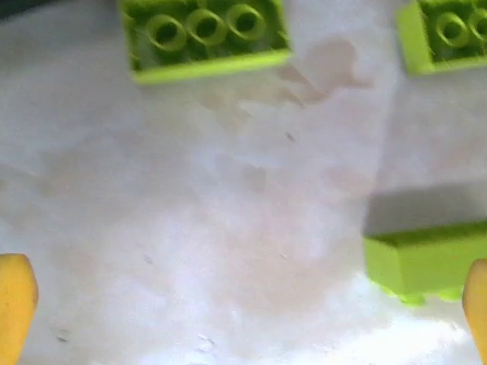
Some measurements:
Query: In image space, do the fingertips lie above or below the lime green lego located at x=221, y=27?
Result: Below.
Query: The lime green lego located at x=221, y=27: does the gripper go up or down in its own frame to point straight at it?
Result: up
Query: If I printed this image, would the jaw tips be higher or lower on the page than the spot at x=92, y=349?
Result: Higher.
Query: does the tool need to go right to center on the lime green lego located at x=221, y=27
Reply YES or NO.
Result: NO.
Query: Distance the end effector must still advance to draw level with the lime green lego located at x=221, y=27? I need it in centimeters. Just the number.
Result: 10.2
